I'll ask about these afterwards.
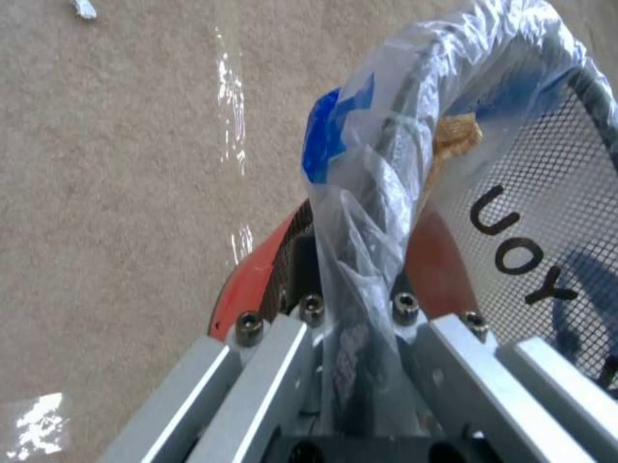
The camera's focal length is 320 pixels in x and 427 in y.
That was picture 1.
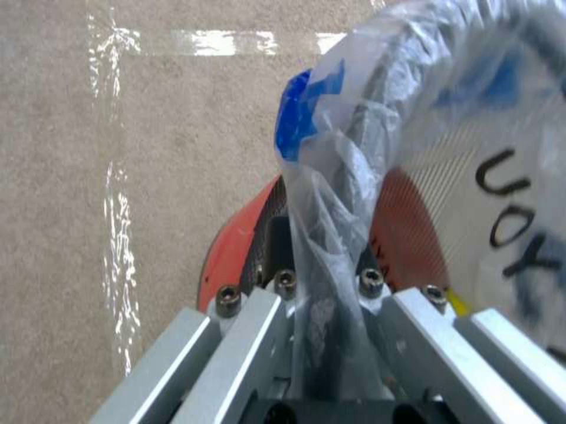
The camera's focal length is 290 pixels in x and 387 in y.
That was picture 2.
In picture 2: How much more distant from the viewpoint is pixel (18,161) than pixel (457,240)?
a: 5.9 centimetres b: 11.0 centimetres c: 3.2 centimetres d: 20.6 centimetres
d: 20.6 centimetres

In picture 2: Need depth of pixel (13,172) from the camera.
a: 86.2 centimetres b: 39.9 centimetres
b: 39.9 centimetres

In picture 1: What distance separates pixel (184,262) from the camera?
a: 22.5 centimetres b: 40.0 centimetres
b: 40.0 centimetres

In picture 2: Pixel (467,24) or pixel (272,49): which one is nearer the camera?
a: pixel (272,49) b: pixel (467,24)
b: pixel (467,24)

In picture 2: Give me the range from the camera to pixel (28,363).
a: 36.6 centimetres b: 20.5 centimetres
a: 36.6 centimetres

